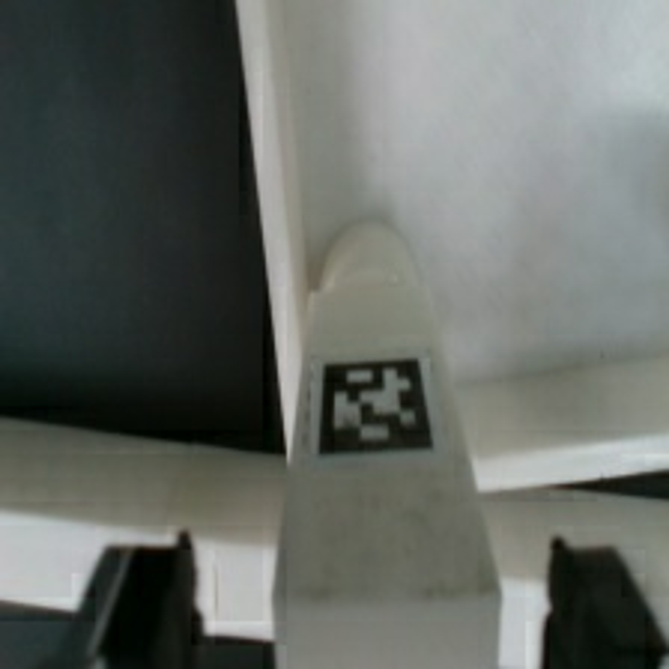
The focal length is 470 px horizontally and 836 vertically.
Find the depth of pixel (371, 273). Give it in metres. approximately 0.128 metres
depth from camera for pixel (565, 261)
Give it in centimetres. approximately 14.9 centimetres
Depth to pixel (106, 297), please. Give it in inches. approximately 6.3 inches
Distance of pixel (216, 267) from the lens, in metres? approximately 0.156 metres
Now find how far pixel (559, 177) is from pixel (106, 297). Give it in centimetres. approximately 14.8 centimetres
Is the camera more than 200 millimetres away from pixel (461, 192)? no
